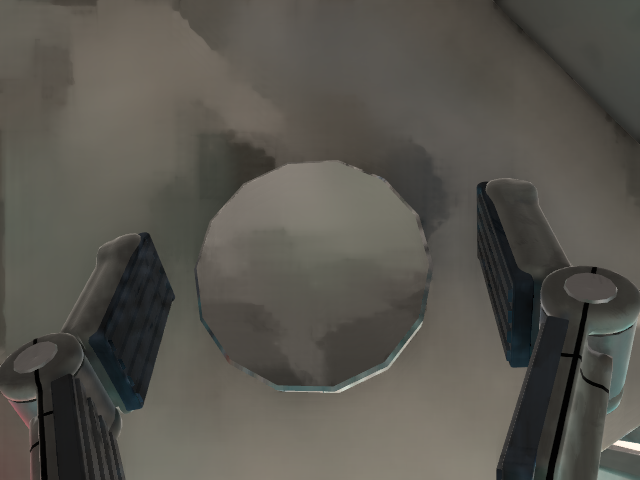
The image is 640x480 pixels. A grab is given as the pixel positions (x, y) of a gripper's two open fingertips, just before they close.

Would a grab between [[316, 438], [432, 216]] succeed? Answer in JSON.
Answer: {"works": true}

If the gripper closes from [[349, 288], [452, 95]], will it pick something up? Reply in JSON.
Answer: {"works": false, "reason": "finger_hits_object"}

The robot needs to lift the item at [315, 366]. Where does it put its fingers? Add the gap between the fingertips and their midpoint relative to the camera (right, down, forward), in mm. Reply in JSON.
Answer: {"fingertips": [[208, 368], [441, 225]], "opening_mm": 76, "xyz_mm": [2, 16, 138]}

